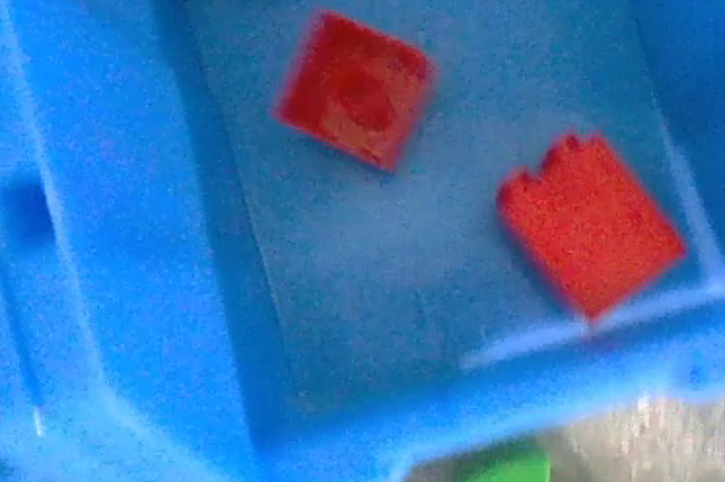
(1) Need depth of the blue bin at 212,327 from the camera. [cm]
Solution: 16.5 cm from the camera.
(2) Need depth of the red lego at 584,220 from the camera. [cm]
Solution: 19.3 cm from the camera.
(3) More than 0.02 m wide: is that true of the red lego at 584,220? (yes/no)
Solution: Yes
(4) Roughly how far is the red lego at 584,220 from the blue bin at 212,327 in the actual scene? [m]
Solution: It comes to 0.093 m.
